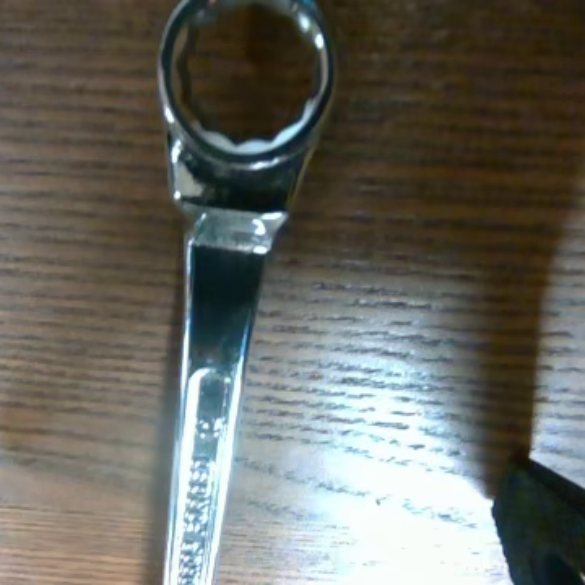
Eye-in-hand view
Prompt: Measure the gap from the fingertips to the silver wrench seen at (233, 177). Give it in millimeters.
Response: 57 millimeters.

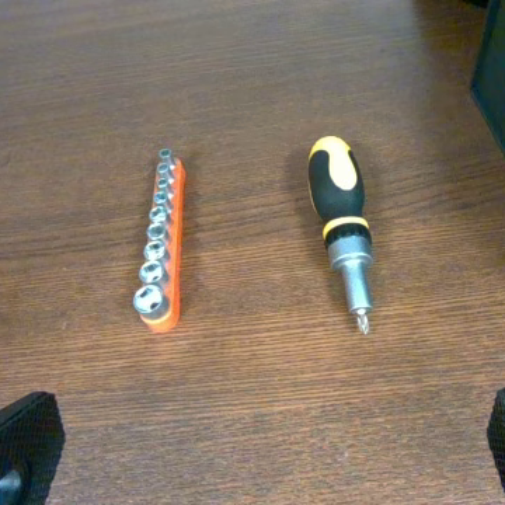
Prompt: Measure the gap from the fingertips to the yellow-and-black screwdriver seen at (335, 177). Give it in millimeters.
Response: 172 millimeters.

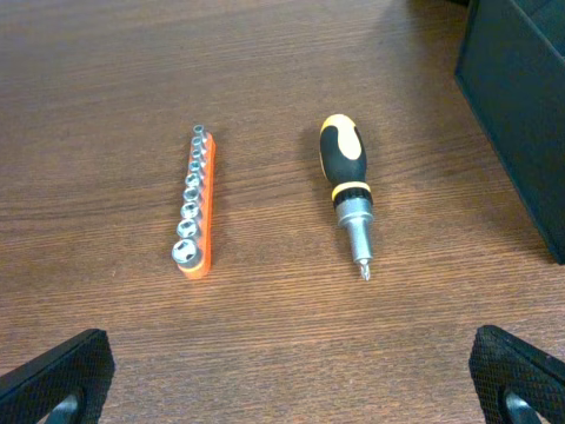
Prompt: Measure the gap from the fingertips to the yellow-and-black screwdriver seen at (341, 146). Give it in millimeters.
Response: 174 millimeters.

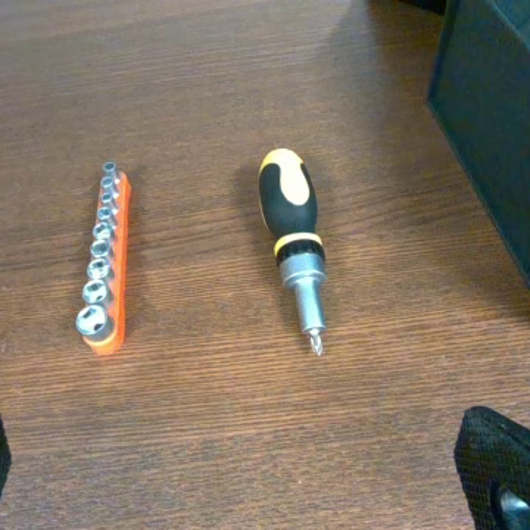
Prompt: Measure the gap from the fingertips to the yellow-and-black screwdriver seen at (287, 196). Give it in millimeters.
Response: 170 millimeters.

